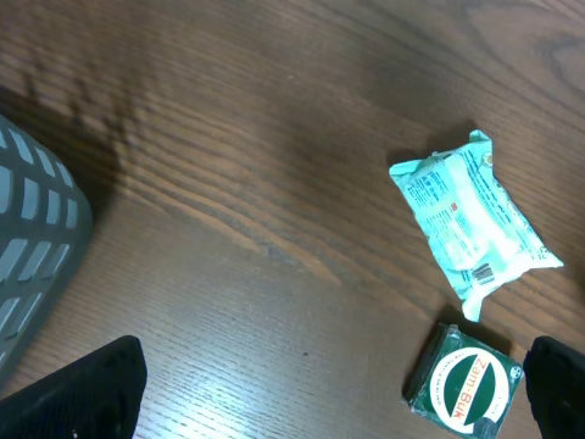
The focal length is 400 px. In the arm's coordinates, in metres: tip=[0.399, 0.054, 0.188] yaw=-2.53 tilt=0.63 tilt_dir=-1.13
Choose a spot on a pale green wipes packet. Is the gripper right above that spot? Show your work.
Pale green wipes packet: at (488, 248)
Spot straight below the gripper: (297, 310)
Gap right in the image ≈ 0.128 m
Gap up in the image ≈ 0.045 m
Image right, in the arm's axes = (cos(yaw), sin(yaw)) = (cos(-2.53), sin(-2.53)) = (-0.819, -0.574)
Image up, in the arm's axes = (-sin(yaw), cos(yaw)) = (0.574, -0.819)
Move = gap right * image right + gap up * image up = 0.128 * (-0.819, -0.574) + 0.045 * (0.574, -0.819) = (-0.079, -0.110) m
Goal = tip + move = (0.399, 0.054) + (-0.079, -0.110) = (0.320, -0.056) m
Length of the move = sqrt((-0.079)^2 + (-0.110)^2) = 0.135 m
Lined up (within 0.02 m)? 0.135 >= 0.02, so no
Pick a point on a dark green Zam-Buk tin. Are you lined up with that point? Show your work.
Dark green Zam-Buk tin: at (460, 388)
Spot straight below the gripper: (297, 310)
Gap right in the image ≈ 0.110 m
Gap up in the image ≈ -0.050 m
Image right, in the arm's axes = (cos(yaw), sin(yaw)) = (cos(-2.53), sin(-2.53)) = (-0.819, -0.574)
Image up, in the arm's axes = (-sin(yaw), cos(yaw)) = (0.574, -0.819)
Move = gap right * image right + gap up * image up = 0.110 * (-0.819, -0.574) + (-0.050) * (0.574, -0.819) = (-0.119, -0.022) m
Goal = tip + move = (0.399, 0.054) + (-0.119, -0.022) = (0.280, 0.032) m
Length of the move = sqrt((-0.119)^2 + (-0.022)^2) = 0.121 m
Lined up (within 0.02 m)? 0.121 >= 0.02, so no
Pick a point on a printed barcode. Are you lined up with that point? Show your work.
Printed barcode: at (482, 273)
Spot straight below the gripper: (297, 310)
Gap right in the image ≈ 0.125 m
Gap up in the image ≈ 0.027 m
Image right, in the arm's axes = (cos(yaw), sin(yaw)) = (cos(-2.53), sin(-2.53)) = (-0.819, -0.574)
Image up, in the arm's axes = (-sin(yaw), cos(yaw)) = (0.574, -0.819)
Move = gap right * image right + gap up * image up = 0.125 * (-0.819, -0.574) + 0.027 * (0.574, -0.819) = (-0.087, -0.094) m
Goal = tip + move = (0.399, 0.054) + (-0.087, -0.094) = (0.312, -0.040) m
Length of the move = sqrt((-0.087)^2 + (-0.094)^2) = 0.128 m
Lined up (within 0.02 m)? 0.128 >= 0.02, so no
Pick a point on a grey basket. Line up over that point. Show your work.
Grey basket: at (14, 203)
Spot straight below the gripper: (297, 310)
Gap right in the image ≈ -0.131 m
Gap up in the image ≈ 0.053 m
Image right, in the arm's axes = (cos(yaw), sin(yaw)) = (cos(-2.53), sin(-2.53)) = (-0.819, -0.574)
Image up, in the arm's axes = (-sin(yaw), cos(yaw)) = (0.574, -0.819)
Move = gap right * image right + gap up * image up = -0.131 * (-0.819, -0.574) + 0.053 * (0.574, -0.819) = (0.138, 0.032) m
Goal = tip + move = (0.399, 0.054) + (0.138, 0.032) = (0.537, 0.086) m
Length of the move = sqrt(0.138^2 + 0.032^2) = 0.142 m
Lined up before the move (within 0.02 m)? 0.142 >= 0.02, so no
